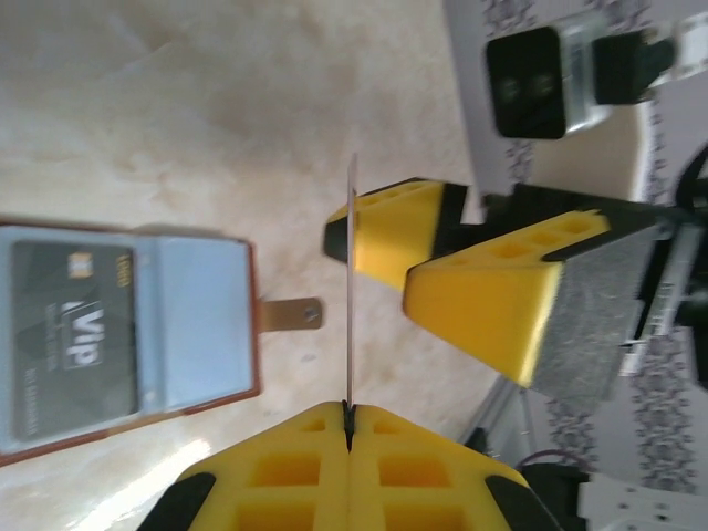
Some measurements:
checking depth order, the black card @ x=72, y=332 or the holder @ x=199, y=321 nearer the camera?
From the camera's viewpoint, the closer of the black card @ x=72, y=332 and the holder @ x=199, y=321 is the black card.

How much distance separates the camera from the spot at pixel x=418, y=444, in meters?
The camera sees the spot at pixel x=418, y=444 at a depth of 0.07 m.

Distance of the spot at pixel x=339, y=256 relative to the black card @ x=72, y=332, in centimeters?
Taking depth into account, the black card @ x=72, y=332 and the spot at pixel x=339, y=256 are 13 cm apart.

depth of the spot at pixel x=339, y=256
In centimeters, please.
From the viewpoint of this photo, the spot at pixel x=339, y=256 is 19 cm away.

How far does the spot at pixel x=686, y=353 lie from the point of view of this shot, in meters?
Relative to the camera, the spot at pixel x=686, y=353 sits at a depth of 0.62 m.

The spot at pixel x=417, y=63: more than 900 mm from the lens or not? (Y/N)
N.

